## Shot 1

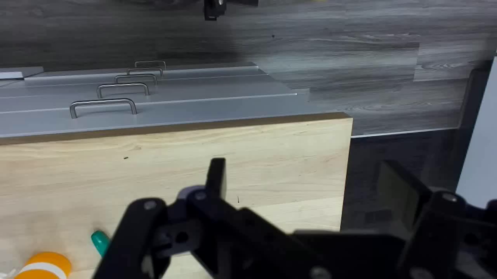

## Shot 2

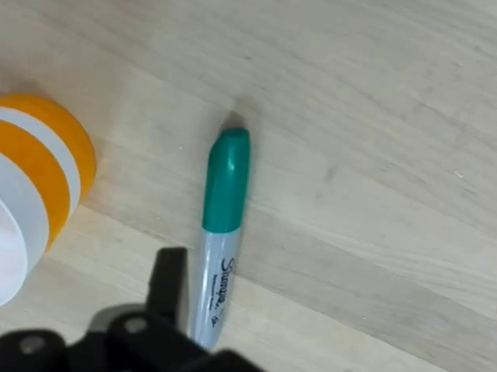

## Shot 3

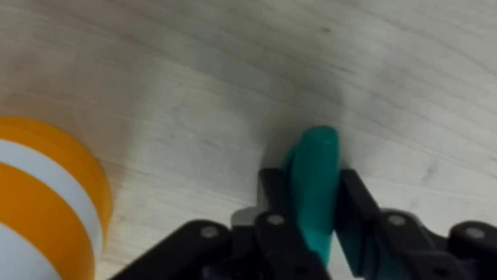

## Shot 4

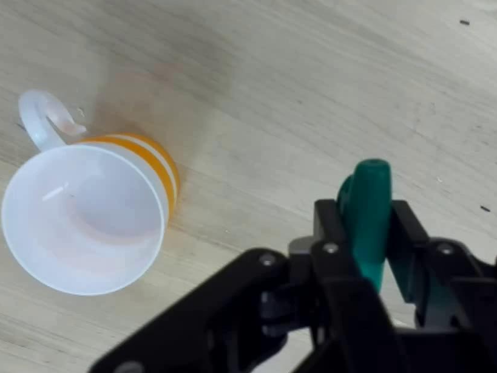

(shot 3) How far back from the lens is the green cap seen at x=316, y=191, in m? The camera is 0.155 metres from the green cap seen at x=316, y=191.
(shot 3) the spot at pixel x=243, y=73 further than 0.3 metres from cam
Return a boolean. false
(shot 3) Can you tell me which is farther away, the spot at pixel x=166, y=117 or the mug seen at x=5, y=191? Looks like the spot at pixel x=166, y=117.
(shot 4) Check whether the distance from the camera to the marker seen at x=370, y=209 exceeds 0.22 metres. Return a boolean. false
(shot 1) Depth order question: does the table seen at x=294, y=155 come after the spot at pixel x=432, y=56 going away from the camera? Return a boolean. false
